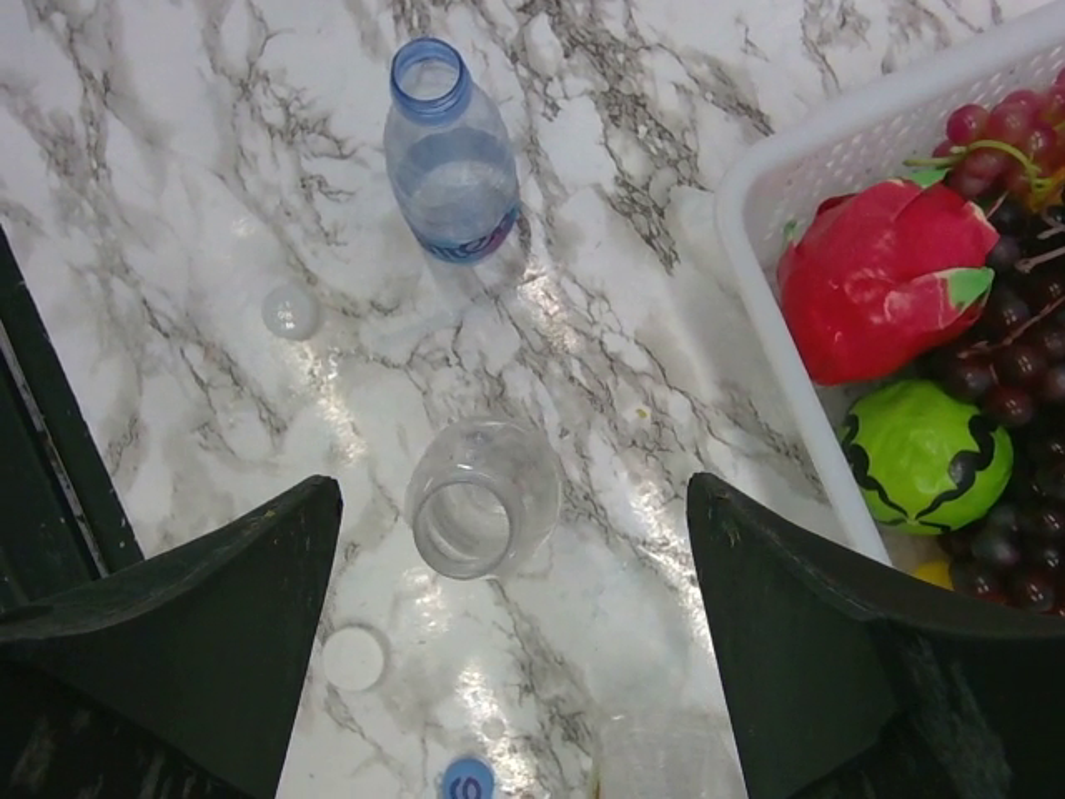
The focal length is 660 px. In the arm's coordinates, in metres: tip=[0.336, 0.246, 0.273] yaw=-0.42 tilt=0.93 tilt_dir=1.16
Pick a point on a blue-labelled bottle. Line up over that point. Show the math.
Blue-labelled bottle: at (450, 157)
Going straight down, the gripper lands at: (532, 460)
Error right in the image ≈ -0.032 m
Error up in the image ≈ 0.133 m
Image right, in the arm's axes = (cos(yaw), sin(yaw)) = (cos(-0.42), sin(-0.42)) = (0.913, -0.408)
Image up, in the arm's axes = (-sin(yaw), cos(yaw)) = (0.408, 0.913)
Move = error right · image right + error up · image up = -0.032 · (0.913, -0.408) + 0.133 · (0.408, 0.913) = (0.025, 0.134) m
New position = tip + move = (0.336, 0.246) + (0.025, 0.134) = (0.361, 0.380) m
Distance to move = √(0.025² + 0.134²) = 0.136 m
Lined up already (within 0.02 m)? 0.136 ≥ 0.02, so no
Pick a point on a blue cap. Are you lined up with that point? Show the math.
Blue cap: at (468, 778)
Going straight down, the gripper lands at: (532, 460)
Error right in the image ≈ -0.040 m
Error up in the image ≈ -0.192 m
Image right, in the arm's axes = (cos(yaw), sin(yaw)) = (cos(-0.42), sin(-0.42)) = (0.913, -0.408)
Image up, in the arm's axes = (-sin(yaw), cos(yaw)) = (0.408, 0.913)
Move = error right · image right + error up · image up = -0.040 · (0.913, -0.408) + (-0.192) · (0.408, 0.913) = (-0.115, -0.159) m
New position = tip + move = (0.336, 0.246) + (-0.115, -0.159) = (0.221, 0.087) m
Distance to move = √((-0.115)² + (-0.159)²) = 0.196 m
Lined up (within 0.02 m)? 0.196 ≥ 0.02, so no
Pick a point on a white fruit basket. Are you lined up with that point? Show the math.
White fruit basket: at (852, 145)
Going straight down, the gripper lands at: (532, 460)
Error right in the image ≈ 0.159 m
Error up in the image ≈ 0.154 m
Image right, in the arm's axes = (cos(yaw), sin(yaw)) = (cos(-0.42), sin(-0.42)) = (0.913, -0.408)
Image up, in the arm's axes = (-sin(yaw), cos(yaw)) = (0.408, 0.913)
Move = error right · image right + error up · image up = 0.159 · (0.913, -0.408) + 0.154 · (0.408, 0.913) = (0.208, 0.076) m
New position = tip + move = (0.336, 0.246) + (0.208, 0.076) = (0.544, 0.322) m
Distance to move = √(0.208² + 0.076²) = 0.221 m
Lined up (within 0.02 m)? 0.221 ≥ 0.02, so no
